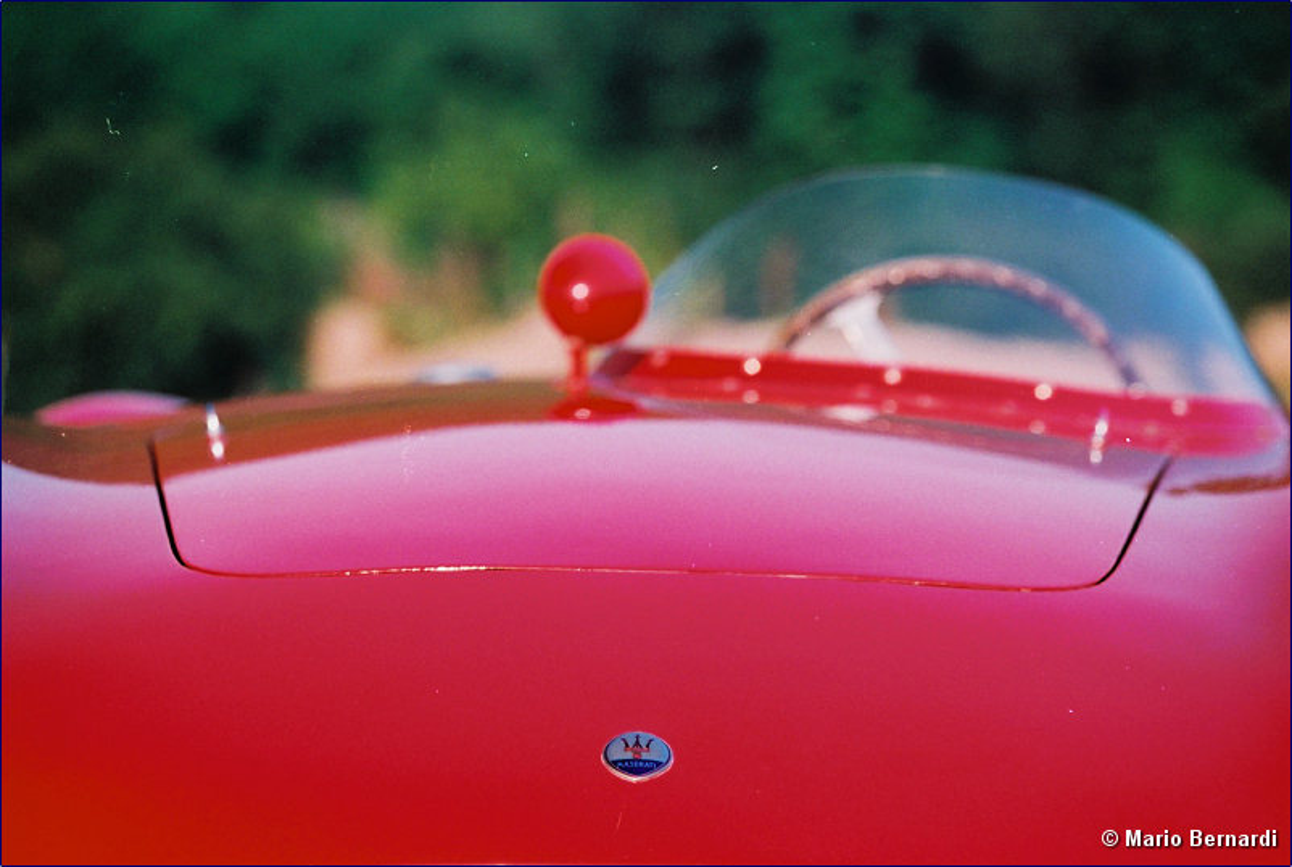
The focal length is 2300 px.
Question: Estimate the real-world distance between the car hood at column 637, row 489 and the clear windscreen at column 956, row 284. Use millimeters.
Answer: ~956 mm

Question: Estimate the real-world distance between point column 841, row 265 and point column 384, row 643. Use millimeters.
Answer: ~1212 mm

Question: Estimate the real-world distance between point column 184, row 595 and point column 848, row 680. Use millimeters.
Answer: ~491 mm

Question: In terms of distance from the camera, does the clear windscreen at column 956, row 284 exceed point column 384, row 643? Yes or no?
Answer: Yes

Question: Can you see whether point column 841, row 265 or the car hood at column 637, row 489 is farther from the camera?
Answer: I'd go with point column 841, row 265.

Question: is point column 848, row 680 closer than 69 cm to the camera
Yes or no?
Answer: No

